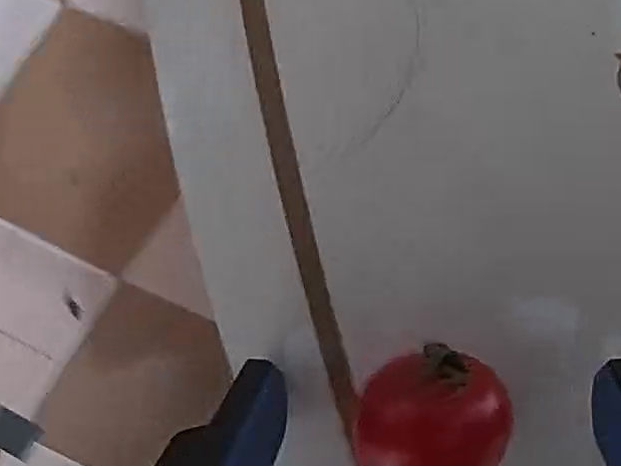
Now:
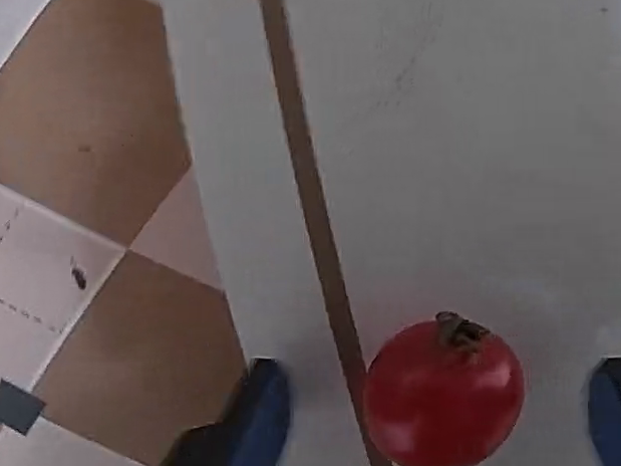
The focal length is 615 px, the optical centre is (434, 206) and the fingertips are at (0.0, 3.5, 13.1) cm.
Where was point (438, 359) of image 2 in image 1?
[426, 390]
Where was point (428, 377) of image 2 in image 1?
[417, 408]
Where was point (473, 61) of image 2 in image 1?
[456, 89]
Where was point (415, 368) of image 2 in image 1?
[403, 399]
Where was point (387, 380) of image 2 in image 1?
[376, 411]
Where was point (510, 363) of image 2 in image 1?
[498, 393]
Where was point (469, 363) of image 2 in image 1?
[456, 394]
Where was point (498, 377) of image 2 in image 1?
[486, 407]
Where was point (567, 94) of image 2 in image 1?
[553, 120]
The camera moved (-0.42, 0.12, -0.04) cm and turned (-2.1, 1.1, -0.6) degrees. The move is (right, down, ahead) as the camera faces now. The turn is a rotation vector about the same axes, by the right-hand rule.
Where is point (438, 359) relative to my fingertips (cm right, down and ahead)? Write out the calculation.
In image 1: (426, 390)
Lens distortion: small
Without the rotation = (426, 390) rotated by (2.1, -1.1, 0.6) degrees = (413, 366)
Shift in x = 413 - 438 = -25 px
Pixels from centre = 413 - 434 = -21 px
Depth = (focal length * move right - pixels from centre * move ahead) / shift = (615 * (-0.42) - (-21) * (-0.04)) / (-25) = (-258.3 - 0.84) / (-25) = -259.14 / (-25) = 10.4 cm
Right of the camera = (x - centre x) * depth / focal length = (438 - 434) * 10.4 / 615 = 0.1 cm
Down from the camera = (y - centre y) * depth / focal length = (359 - 206) * 10.4 / 615 = 2.6 cm
From the fingertips = (right, down, depth) - fingertips = (0.1, 2.6, 10.4) - (0.0, 3.5, 13.1) = (0.1, -0.9, -2.7) cm
Would the fingertips close on that exact spot? maybe
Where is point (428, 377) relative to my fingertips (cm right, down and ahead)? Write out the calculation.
In image 1: (417, 408)
Lens distortion: small
Without the rotation = (417, 408) rotated by (2.1, -1.1, 0.6) degrees = (403, 383)
Shift in x = 403 - 428 = -25 px
Pixels from centre = 403 - 434 = -31 px
Depth = (focal length * move right - pixels from centre * move ahead) / shift = (615 * (-0.42) - (-31) * (-0.04)) / (-25) = (-258.3 - 1.24) / (-25) = -259.54 / (-25) = 10.4 cm
Right of the camera = (x - centre x) * depth / focal length = (428 - 434) * 10.4 / 615 = -0.1 cm
Down from the camera = (y - centre y) * depth / focal length = (377 - 206) * 10.4 / 615 = 2.9 cm
From the fingertips = (right, down, depth) - fingertips = (-0.1, 2.9, 10.4) - (0.0, 3.5, 13.1) = (-0.1, -0.6, -2.7) cm
Would the fingertips close on that exact spot? maybe
